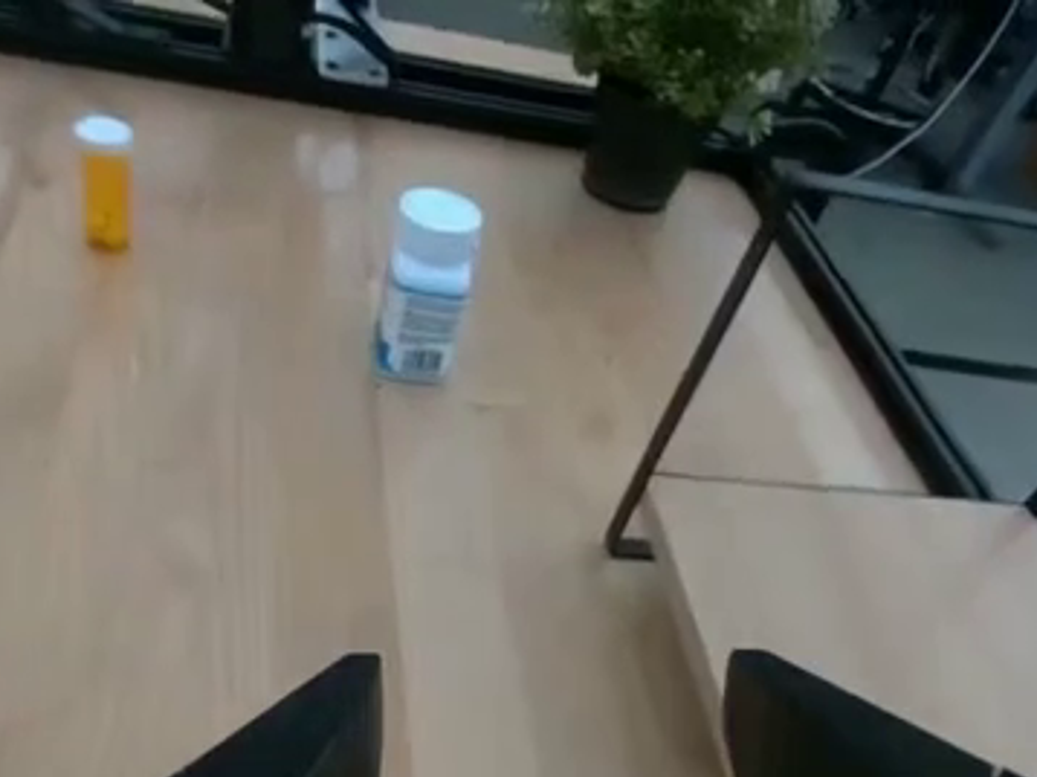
Please check if the bottle at 441,218's width goes beyond 5.5 cm. No.
Estimate the camera's range to the bottle at 441,218. Answer in centimetres. 42.2 cm.
Figure out the length of the bottle at 441,218. Answer in centimetres. 9.1 cm.
